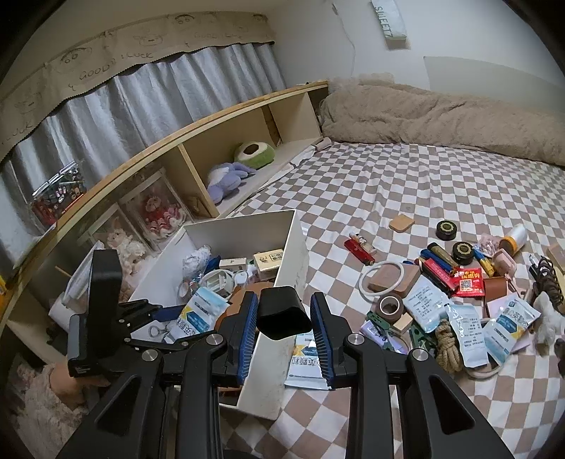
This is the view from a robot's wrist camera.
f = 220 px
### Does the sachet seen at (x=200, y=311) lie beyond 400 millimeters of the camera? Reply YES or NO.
NO

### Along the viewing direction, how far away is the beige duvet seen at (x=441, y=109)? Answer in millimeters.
Somewhere near 617 millimeters.

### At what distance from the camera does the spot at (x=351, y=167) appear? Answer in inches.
It's about 27.5 inches away.

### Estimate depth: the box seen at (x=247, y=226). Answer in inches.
About 16.2 inches from the camera.

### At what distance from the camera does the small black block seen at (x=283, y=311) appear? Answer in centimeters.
It's about 10.8 centimeters away.

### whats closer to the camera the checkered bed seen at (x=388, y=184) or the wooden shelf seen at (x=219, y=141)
Should be the checkered bed.

